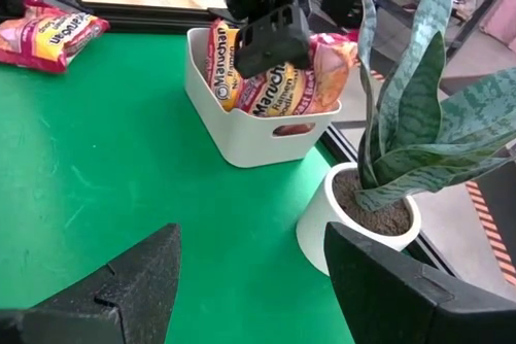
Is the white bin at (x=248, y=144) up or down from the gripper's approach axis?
down
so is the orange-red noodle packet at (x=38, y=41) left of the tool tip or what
yep
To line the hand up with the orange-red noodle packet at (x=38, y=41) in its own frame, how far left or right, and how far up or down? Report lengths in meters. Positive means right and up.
[-0.241, 0.075]
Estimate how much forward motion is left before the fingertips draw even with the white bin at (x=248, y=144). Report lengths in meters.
0.264
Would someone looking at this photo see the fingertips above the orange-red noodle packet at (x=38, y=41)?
nope
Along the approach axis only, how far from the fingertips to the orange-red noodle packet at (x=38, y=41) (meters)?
0.341
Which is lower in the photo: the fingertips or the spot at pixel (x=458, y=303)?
the spot at pixel (x=458, y=303)
